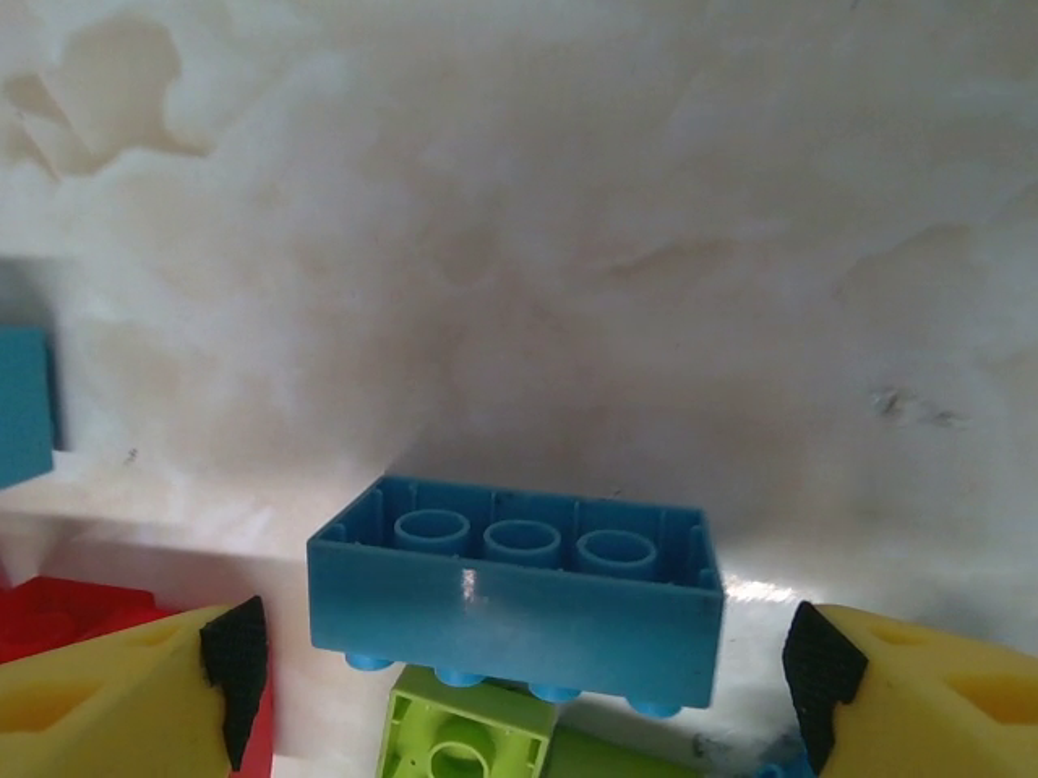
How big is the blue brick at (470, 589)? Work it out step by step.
Real size ≈ 6.4 cm
Edge pixels: (308, 571), (721, 617)
Apparent size = √((721 − 308)² + (617 − 571)²) = 416 px
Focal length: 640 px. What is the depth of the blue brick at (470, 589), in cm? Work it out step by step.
Depth = focal length × real size / apparent size = 640 × 6.4 / 416 = 9.8 cm
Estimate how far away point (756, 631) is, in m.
0.122
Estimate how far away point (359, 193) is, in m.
0.118
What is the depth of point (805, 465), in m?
0.114
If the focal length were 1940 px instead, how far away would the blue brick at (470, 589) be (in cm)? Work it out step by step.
Depth = focal length × real size / apparent size = 1940 × 6.4 / 416 = 29.8 cm
